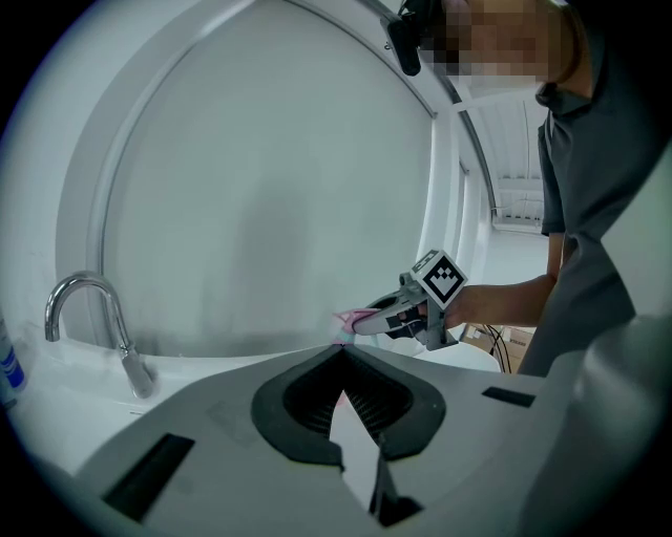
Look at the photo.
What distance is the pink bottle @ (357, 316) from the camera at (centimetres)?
26.8cm
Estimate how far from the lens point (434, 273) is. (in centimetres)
21.7cm
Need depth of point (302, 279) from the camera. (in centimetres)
62.3cm
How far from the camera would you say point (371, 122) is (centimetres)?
65.4cm
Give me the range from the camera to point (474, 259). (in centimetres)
156.4cm
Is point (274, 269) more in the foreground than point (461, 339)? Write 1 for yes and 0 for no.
1
